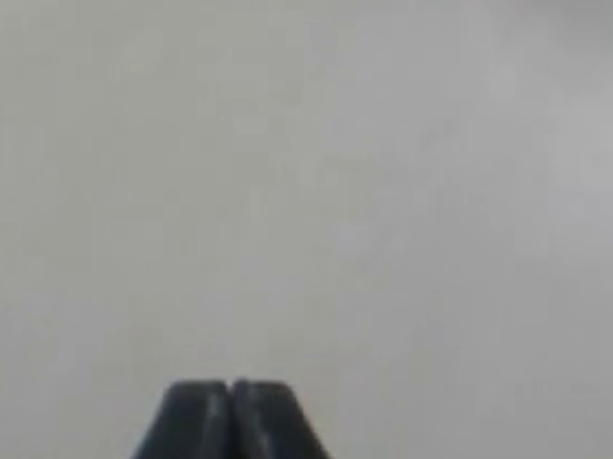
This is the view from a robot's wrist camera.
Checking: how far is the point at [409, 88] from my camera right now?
0.544 meters.

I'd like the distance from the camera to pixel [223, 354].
0.475 meters.

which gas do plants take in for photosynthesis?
Plants take in carbon dioxide for photosynthesis.

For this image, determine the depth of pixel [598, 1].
0.564 meters.

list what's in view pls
Just a pair of dark gripper fingertips at the bottom edge and a blank light grey surface filling the rest.

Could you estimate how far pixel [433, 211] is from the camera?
0.505 meters.

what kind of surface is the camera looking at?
A plain, pale grey surface, too blurry to say what it's made of or whether it's a table, wall or something else.

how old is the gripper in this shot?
Can't tell its age from a photo.

